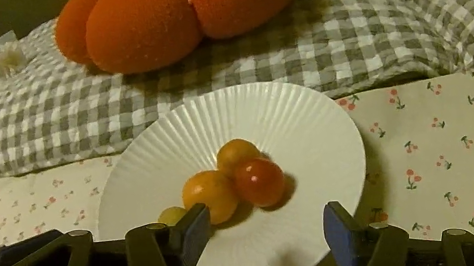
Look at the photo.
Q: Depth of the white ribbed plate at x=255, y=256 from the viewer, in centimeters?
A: 22.0cm.
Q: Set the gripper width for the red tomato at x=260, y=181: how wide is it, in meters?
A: 0.037m.
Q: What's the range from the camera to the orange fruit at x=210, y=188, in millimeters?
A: 249mm.
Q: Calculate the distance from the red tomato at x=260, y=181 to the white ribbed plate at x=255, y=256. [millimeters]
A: 53mm.
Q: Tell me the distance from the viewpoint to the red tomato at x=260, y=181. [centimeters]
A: 24.6cm.
